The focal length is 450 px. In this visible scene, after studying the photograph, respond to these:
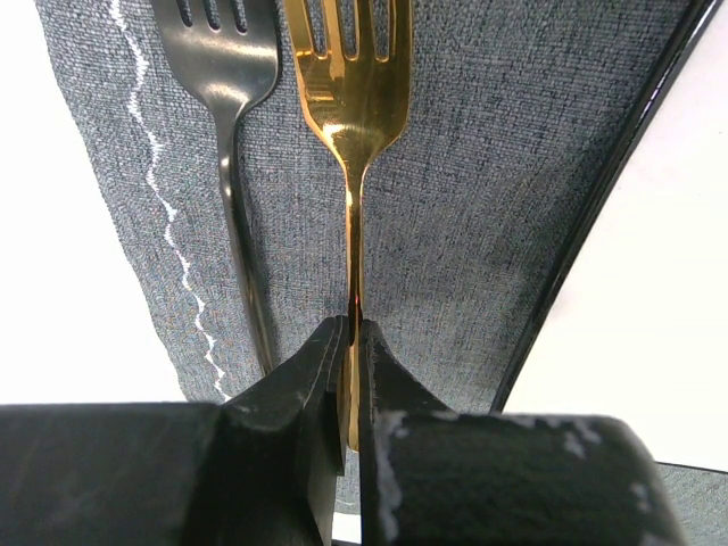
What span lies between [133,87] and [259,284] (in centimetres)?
7.0

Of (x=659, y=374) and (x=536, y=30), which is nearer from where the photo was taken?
(x=536, y=30)

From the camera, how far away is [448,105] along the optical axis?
10.1cm

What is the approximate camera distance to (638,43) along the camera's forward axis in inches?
3.34

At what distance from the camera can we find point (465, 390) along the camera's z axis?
0.18 metres

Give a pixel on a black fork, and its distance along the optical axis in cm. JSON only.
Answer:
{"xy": [229, 68], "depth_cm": 10.1}

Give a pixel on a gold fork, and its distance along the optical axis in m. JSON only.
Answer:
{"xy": [350, 114], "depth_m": 0.100}

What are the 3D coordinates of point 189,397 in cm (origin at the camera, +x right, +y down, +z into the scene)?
(-9.1, 6.1, 22.3)

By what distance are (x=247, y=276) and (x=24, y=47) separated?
0.08 m

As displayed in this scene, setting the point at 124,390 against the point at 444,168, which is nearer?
the point at 444,168

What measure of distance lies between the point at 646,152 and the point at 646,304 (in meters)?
0.05

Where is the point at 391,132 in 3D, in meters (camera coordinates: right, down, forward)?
(0.005, -0.033, 0.102)

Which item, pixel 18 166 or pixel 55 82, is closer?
pixel 55 82

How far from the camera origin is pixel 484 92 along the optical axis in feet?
0.32

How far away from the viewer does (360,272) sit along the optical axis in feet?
0.44

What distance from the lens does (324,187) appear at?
0.399 ft

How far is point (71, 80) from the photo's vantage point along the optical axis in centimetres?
10.9

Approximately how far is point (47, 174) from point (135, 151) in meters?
0.04

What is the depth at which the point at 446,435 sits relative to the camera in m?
0.03
